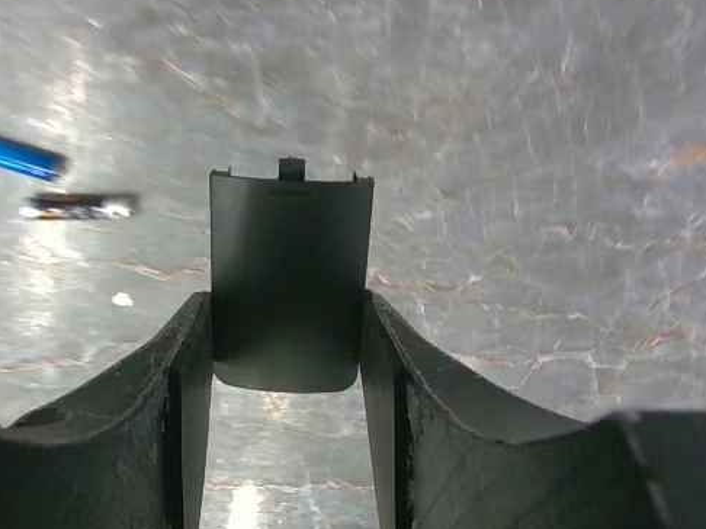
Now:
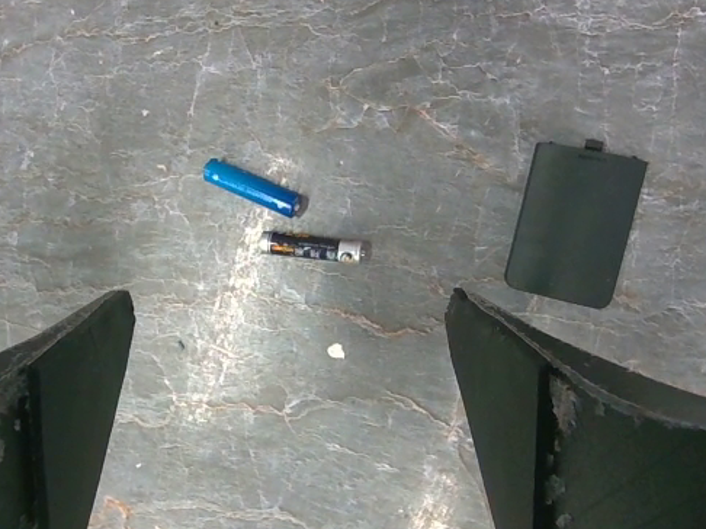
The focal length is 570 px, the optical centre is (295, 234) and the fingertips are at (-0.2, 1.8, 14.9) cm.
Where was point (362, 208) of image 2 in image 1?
[124, 163]
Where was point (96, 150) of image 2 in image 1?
out of view
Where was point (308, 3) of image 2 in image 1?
out of view
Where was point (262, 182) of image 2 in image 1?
[14, 147]
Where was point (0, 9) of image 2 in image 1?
out of view
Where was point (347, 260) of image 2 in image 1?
[117, 217]
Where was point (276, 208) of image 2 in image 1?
[33, 174]
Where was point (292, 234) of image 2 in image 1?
[58, 197]
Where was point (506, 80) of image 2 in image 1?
[242, 26]
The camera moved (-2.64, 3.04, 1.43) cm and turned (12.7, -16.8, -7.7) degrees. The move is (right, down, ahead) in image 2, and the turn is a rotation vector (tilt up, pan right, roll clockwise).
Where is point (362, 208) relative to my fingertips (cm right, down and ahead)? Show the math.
Match in image 1: (124, 163)
Lens distortion: small
Without the rotation = (124, 163) rotated by (-12.7, 16.8, 7.7) degrees = (299, 280)
Parallax in y = 280 - 208 = 72 px
Pixels from centre = 280 - 234 = 46 px
Depth = (focal length * move down - pixels from centre * move ahead) / parallax = (570 * 3.04 - 46 * 1.43) / 72 = (1732.8 - 65.78) / 72 = 1667.02 / 72 = 23.2 cm
Right of the camera = (x - centre x) * depth / focal length = (362 - 295) * 23.2 / 570 = 2.7 cm
Down from the camera = (y - centre y) * depth / focal length = (208 - 234) * 23.2 / 570 = -1.1 cm
From the fingertips = (right, down, depth) - fingertips = (2.7, -1.1, 23.2) - (-0.2, 1.8, 14.9) = (2.9, -2.9, 8.3) cm
Would the fingertips close on that exact spot? no
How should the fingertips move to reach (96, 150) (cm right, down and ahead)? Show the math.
Match in image 1: out of view, so can't triangulate
Estimated depth ≈ 26.5 cm
Right of the camera = (x - centre x) * depth / focal length = (96 - 295) * 26.5 / 570 = -9.3 cm
Down from the camera = (y - centre y) * depth / focal length = (150 - 234) * 26.5 / 570 = -3.9 cm
From the fingertips = (right, down, depth) - fingertips = (-9.3, -3.9, 26.5) - (-0.2, 1.8, 14.9) = (-9.1, -5.7, 11.6) cm
Would the fingertips close on that exact spot? no
